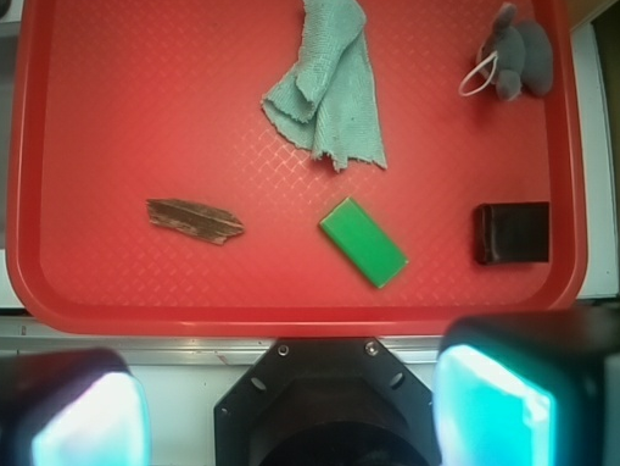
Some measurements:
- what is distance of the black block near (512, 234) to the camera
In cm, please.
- 28.2 cm
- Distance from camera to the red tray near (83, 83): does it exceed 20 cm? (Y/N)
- Y
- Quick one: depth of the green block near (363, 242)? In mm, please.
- 289 mm
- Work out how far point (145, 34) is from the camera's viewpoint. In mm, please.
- 298 mm
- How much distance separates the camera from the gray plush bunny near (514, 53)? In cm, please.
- 26.9 cm
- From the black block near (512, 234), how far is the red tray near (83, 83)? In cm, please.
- 33.5 cm
